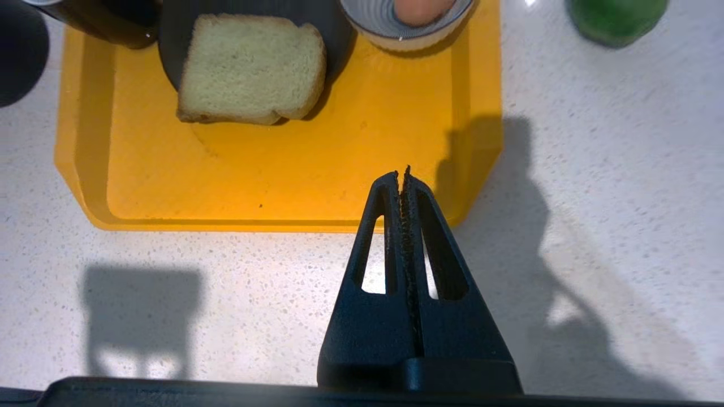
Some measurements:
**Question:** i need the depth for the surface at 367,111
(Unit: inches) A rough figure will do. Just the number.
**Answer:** 14

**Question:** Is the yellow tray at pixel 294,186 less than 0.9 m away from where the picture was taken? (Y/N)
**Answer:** Y

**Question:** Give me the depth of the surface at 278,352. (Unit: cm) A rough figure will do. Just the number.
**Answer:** 34

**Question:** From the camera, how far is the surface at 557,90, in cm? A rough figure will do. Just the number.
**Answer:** 32

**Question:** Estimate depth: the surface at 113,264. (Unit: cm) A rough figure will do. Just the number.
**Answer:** 37

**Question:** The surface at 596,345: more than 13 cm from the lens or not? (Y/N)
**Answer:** Y

